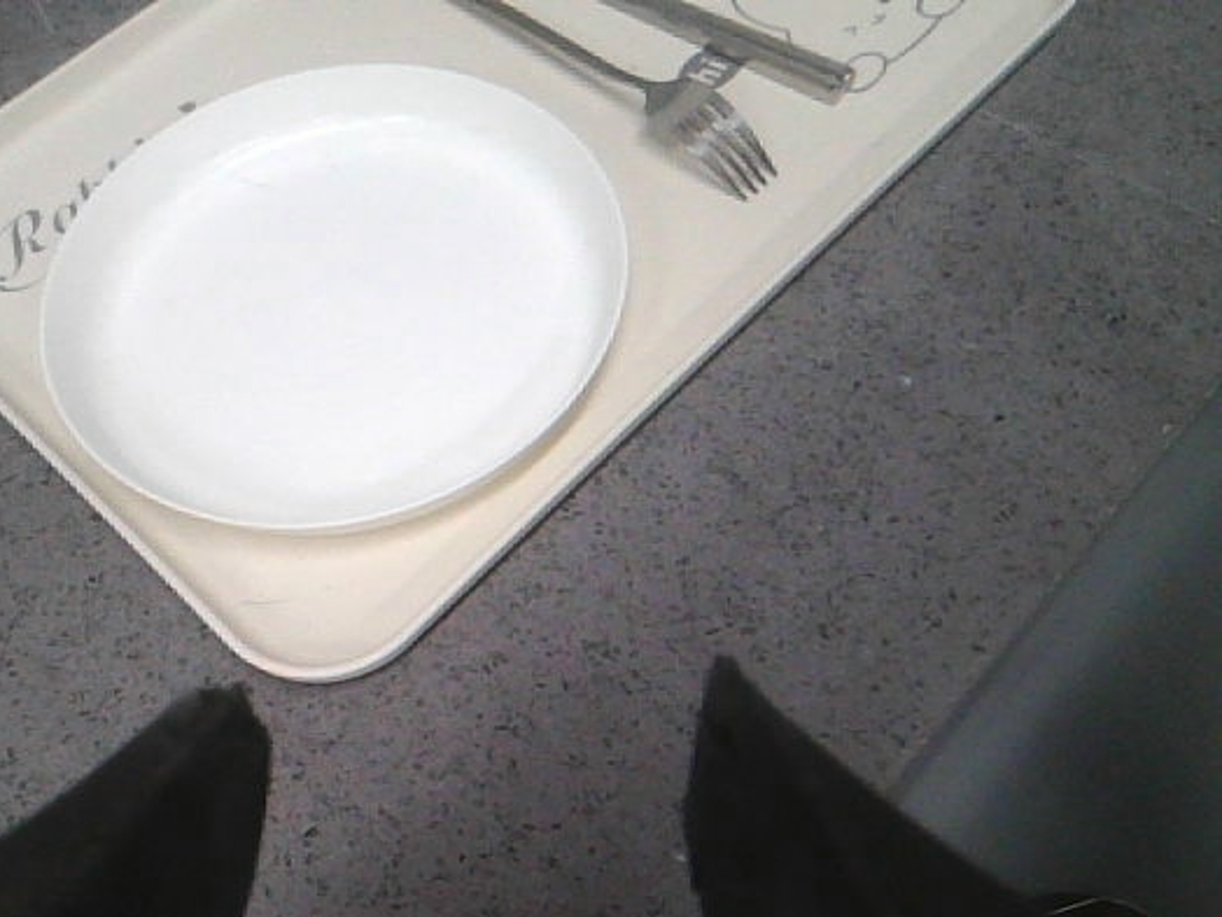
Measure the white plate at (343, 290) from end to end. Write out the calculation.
Real size: about 18.3 cm
Endpoints: (42, 357), (623, 241)
Size in pixels = sqrt((623 - 42)^2 + (357 - 241)^2) = 592 px
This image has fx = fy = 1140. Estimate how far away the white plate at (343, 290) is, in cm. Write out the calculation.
Distance = focal length * real size / size in pixels = 1140 * 18.3 / 592 = 35.2 cm
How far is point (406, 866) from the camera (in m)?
0.284
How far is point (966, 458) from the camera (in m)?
0.322
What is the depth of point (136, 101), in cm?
43.3
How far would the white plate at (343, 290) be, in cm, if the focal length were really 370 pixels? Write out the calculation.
Distance = focal length * real size / size in pixels = 370 * 18.3 / 592 = 11.4 cm
